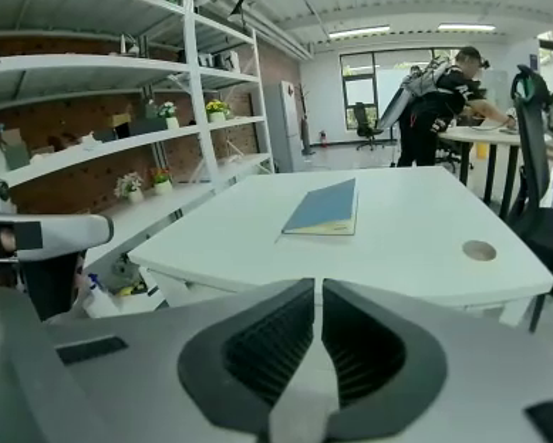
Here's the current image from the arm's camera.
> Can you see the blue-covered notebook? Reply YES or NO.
YES
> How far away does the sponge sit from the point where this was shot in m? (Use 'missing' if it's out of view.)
missing
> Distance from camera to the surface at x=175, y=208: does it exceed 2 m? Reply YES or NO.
NO
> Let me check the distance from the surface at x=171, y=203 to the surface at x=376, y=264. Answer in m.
approximately 1.27 m
